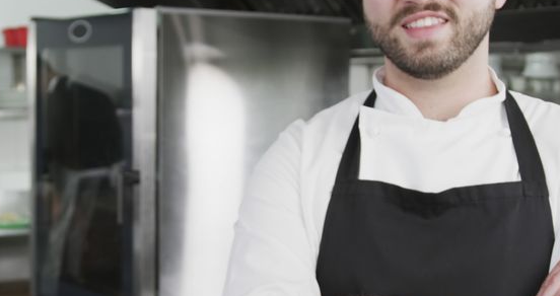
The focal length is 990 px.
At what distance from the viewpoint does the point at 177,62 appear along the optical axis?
3048mm

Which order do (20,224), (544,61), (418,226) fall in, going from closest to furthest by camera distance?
(418,226)
(544,61)
(20,224)

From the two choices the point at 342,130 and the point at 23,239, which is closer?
the point at 342,130

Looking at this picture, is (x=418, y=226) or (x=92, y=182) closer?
(x=418, y=226)

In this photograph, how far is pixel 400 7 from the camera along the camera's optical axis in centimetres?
164

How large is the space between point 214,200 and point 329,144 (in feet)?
4.63

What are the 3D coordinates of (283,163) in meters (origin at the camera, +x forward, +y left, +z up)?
(1.73, -0.01, -0.03)

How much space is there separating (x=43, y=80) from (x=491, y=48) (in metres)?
1.62

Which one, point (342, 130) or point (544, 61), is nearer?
point (342, 130)

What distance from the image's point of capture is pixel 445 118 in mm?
1736

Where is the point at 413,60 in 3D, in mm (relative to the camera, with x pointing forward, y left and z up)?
(1649, -221, 145)

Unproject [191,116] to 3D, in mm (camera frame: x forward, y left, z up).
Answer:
(3084, 278, 100)

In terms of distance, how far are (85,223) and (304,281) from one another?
72.1 inches

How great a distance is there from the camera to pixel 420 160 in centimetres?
170

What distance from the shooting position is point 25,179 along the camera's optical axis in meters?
6.25

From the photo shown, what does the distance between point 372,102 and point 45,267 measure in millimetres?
2111

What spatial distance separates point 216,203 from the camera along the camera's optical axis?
3.13 m

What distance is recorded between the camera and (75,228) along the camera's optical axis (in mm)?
3400

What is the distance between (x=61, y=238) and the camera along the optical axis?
3.48m

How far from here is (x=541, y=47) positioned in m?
2.78

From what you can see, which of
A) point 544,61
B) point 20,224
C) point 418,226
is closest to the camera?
point 418,226

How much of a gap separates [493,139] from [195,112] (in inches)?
60.4

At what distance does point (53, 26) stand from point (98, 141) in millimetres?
529
